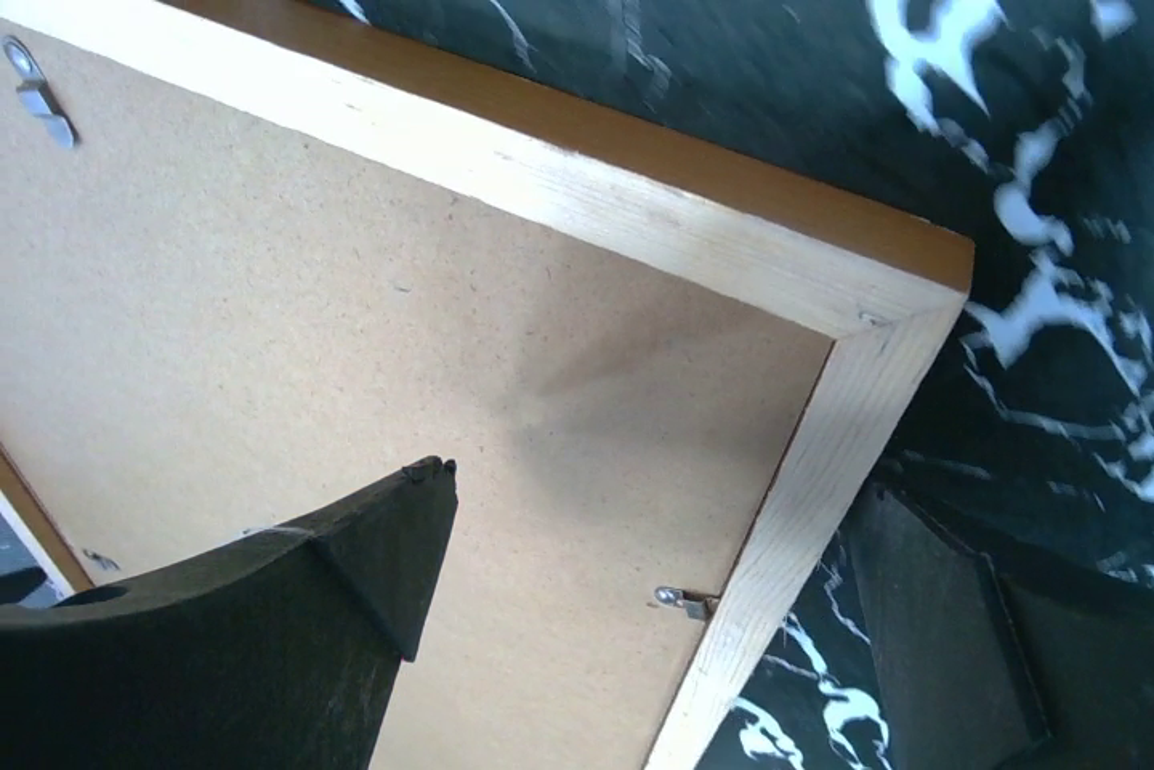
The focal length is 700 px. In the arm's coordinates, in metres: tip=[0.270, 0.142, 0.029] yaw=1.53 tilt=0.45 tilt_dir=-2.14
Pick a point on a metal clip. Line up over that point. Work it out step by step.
Metal clip: pixel (696, 602)
Where the gripper would land: (658, 451)
Gap right in the image ≈ 0.010 m
Gap up in the image ≈ -0.049 m
Image right, in the arm's axes = (cos(yaw), sin(yaw)) = (cos(1.53), sin(1.53)) = (0.041, 0.999)
Image up, in the arm's axes = (-sin(yaw), cos(yaw)) = (-0.999, 0.041)
Move = gap right × image right + gap up × image up = 0.010 × (0.041, 0.999) + (-0.049) × (-0.999, 0.041) = (0.049, 0.008) m
New position = tip + move = (0.270, 0.142) + (0.049, 0.008) = (0.319, 0.150) m
Length of the move = √(0.049² + 0.008²) = 0.050 m
Lined up to begin with (within 0.02 m)? 0.050 ≥ 0.02, so no
